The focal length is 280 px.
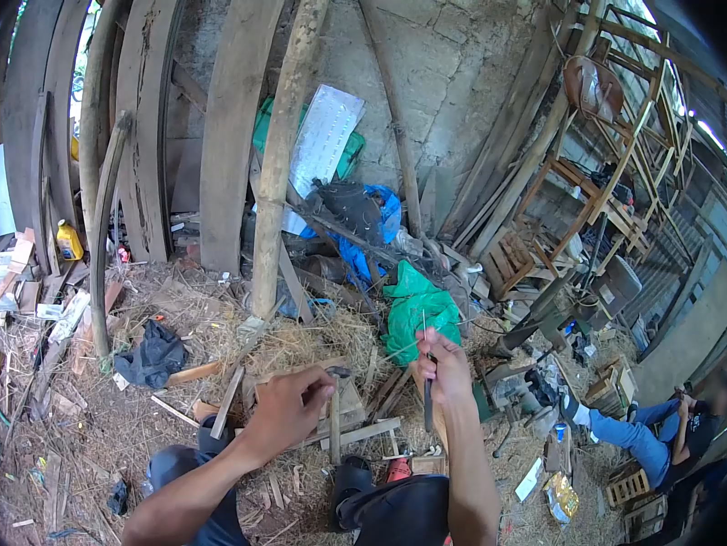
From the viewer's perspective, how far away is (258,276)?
2.741 ft

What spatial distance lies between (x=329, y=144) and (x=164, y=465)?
47.46 inches

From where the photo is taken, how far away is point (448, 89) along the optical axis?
113.4 cm

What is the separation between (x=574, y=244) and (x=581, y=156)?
2.949 feet

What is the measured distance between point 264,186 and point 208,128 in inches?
12.30

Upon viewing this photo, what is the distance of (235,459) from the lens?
0.683 feet

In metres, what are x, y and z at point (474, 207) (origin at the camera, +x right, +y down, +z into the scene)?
(0.678, -0.394, 1.576)

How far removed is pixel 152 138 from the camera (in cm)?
65.6

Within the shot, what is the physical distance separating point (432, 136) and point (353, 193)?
2.115 feet

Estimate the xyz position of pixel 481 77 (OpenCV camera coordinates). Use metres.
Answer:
(0.621, -0.997, 1.085)

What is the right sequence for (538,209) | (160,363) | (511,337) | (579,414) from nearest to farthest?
(160,363) → (511,337) → (579,414) → (538,209)

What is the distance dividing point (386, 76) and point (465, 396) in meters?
1.136

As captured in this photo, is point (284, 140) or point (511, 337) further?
point (511, 337)

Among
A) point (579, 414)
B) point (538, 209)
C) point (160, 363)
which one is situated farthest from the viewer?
point (538, 209)

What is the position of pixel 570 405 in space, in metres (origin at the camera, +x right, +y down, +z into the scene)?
(1.143, 0.701, 1.083)

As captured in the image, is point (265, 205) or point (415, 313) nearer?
point (265, 205)

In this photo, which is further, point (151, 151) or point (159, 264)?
point (159, 264)

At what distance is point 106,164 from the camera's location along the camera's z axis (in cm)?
54.0

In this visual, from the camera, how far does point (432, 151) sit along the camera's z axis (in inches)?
54.23

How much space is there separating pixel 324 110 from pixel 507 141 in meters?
1.014

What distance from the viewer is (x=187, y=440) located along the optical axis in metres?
0.582

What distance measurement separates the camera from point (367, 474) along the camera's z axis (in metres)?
0.652

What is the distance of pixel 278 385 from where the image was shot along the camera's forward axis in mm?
266
